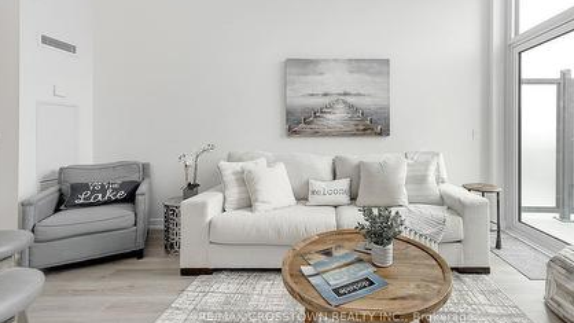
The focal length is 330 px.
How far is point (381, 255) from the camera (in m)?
1.746
